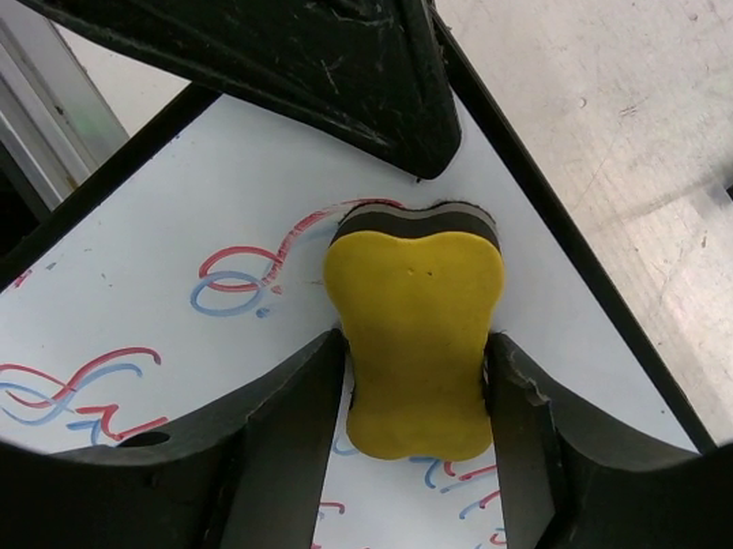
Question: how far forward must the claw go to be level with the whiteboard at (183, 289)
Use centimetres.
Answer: 0.7 cm.

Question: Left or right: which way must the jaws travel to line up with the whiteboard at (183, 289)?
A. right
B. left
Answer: B

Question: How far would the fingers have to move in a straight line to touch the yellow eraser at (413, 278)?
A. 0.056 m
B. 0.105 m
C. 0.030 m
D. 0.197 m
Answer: C

